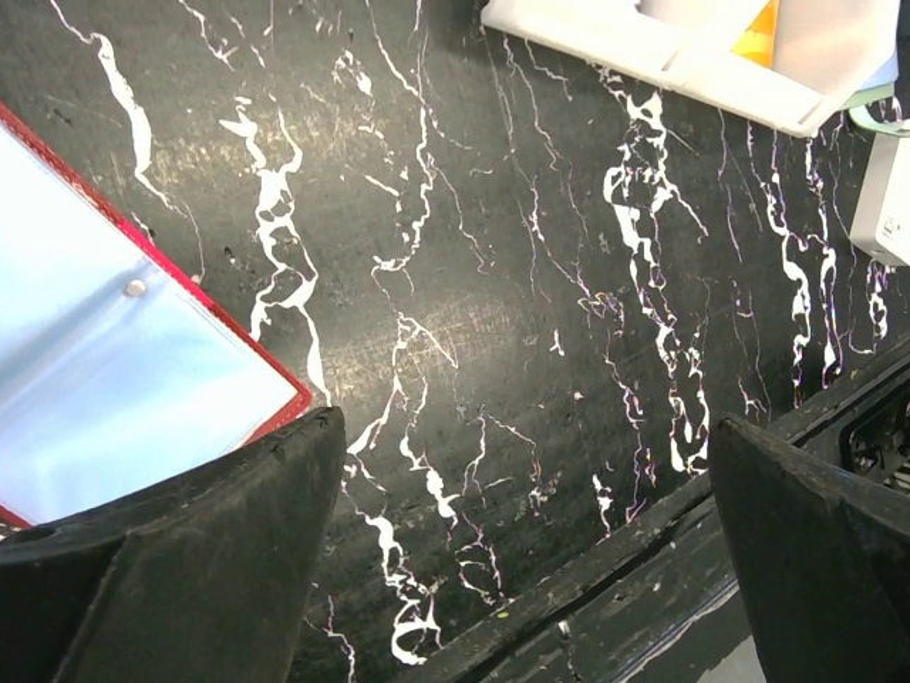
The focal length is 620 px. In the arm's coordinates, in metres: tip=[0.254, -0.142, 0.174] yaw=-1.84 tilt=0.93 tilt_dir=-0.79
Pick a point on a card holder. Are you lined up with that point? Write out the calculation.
Card holder: pixel (111, 384)
Where the gripper would land if lowered vertically: (335, 353)
Error right in the image ≈ -0.086 m
Error up in the image ≈ -0.006 m
Image right, in the arm's axes = (cos(yaw), sin(yaw)) = (cos(-1.84), sin(-1.84)) = (-0.266, -0.964)
Image up, in the arm's axes = (-sin(yaw), cos(yaw)) = (0.964, -0.266)
Move = error right * image right + error up * image up = -0.086 * (-0.266, -0.964) + (-0.006) * (0.964, -0.266) = (0.017, 0.084) m
New position = tip + move = (0.254, -0.142) + (0.017, 0.084) = (0.271, -0.058) m
Length of the move = sqrt(0.017^2 + 0.084^2) = 0.086 m
Lined up (within 0.02 m)? 0.086 >= 0.02, so no
